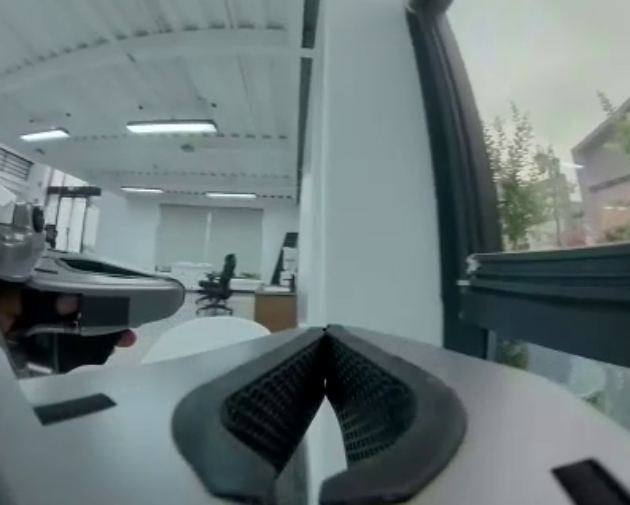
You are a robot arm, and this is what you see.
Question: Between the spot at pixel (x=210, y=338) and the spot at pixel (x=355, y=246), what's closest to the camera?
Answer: The spot at pixel (x=355, y=246).

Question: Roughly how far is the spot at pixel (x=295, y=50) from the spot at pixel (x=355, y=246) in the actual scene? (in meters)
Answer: 1.85 m.

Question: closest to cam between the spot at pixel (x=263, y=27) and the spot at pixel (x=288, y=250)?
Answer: The spot at pixel (x=263, y=27).

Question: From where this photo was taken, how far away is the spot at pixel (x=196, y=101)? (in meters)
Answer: 2.40 m.

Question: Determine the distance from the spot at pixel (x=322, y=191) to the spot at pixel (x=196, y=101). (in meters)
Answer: 2.96 m.

